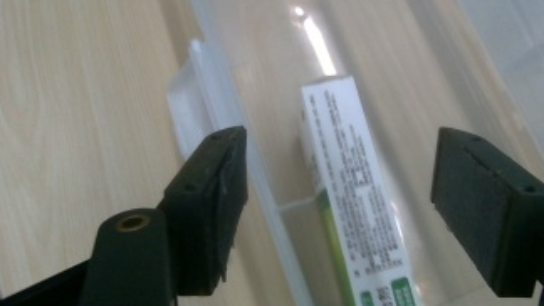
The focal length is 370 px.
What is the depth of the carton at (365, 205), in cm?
16.6
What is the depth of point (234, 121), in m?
0.168
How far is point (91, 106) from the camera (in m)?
0.269
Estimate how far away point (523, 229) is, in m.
0.070
